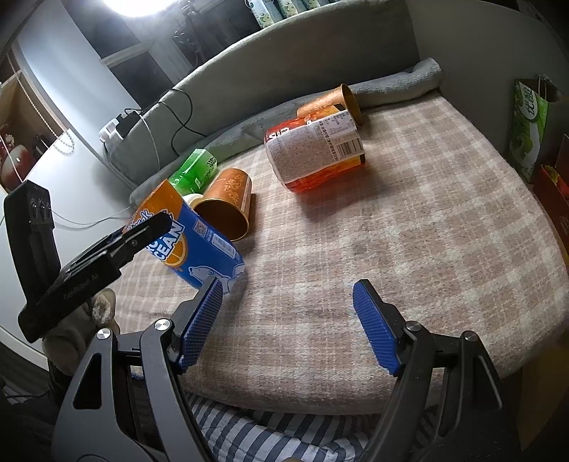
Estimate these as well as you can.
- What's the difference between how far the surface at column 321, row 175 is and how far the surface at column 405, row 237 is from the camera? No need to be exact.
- ~6 cm
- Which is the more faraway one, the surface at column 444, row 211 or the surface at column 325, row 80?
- the surface at column 325, row 80
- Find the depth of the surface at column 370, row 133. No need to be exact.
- ~28 cm
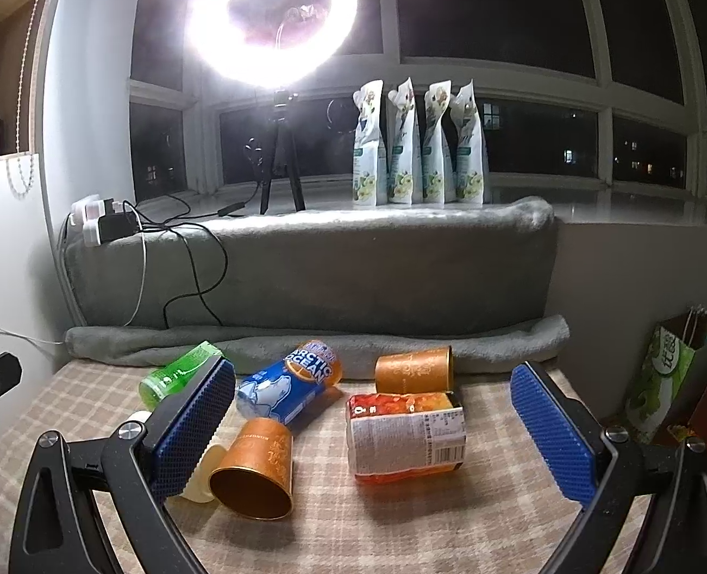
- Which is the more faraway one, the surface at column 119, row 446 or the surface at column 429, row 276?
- the surface at column 429, row 276
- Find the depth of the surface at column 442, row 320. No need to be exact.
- ~46 cm
